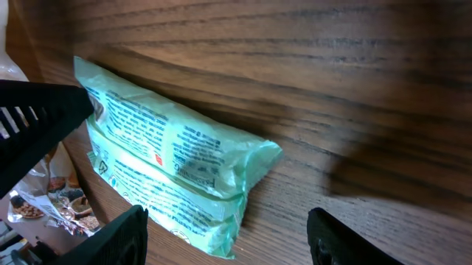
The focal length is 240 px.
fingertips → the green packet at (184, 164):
1.3 inches.
